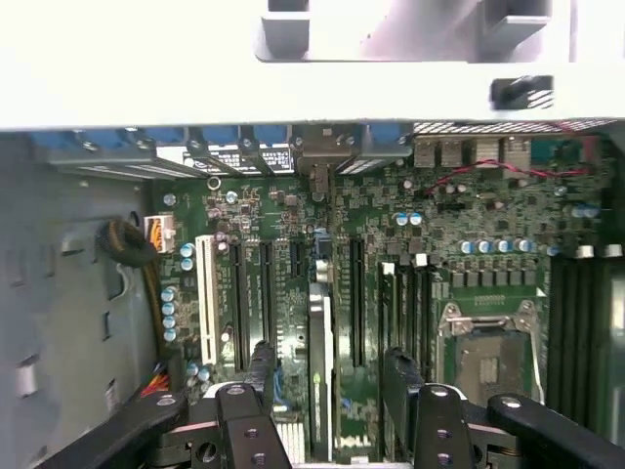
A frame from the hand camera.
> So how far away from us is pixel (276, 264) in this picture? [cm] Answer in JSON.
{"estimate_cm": 27}
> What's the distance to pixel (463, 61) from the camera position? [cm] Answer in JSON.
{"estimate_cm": 28}
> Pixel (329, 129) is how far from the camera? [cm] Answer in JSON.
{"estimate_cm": 15}
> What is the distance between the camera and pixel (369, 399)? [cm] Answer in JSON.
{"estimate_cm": 28}
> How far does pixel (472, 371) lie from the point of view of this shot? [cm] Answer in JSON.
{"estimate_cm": 28}
